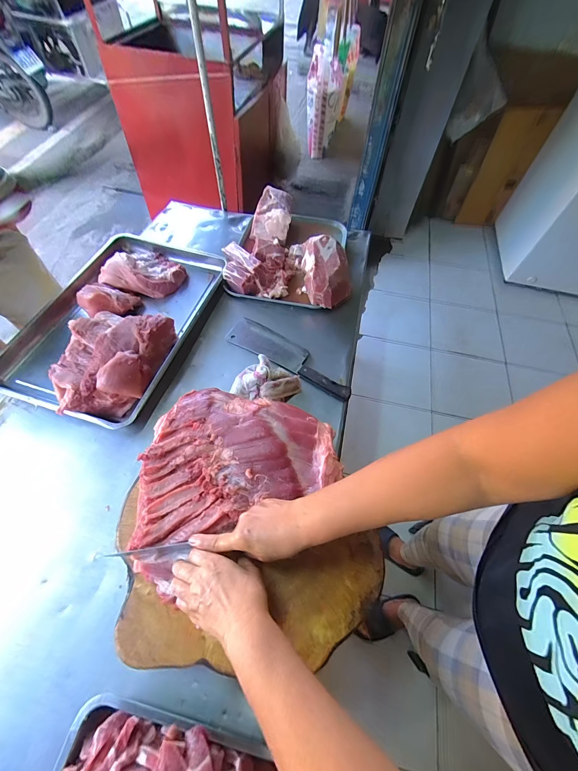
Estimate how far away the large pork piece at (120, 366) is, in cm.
70.9
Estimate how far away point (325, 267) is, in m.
0.825
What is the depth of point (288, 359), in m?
0.761
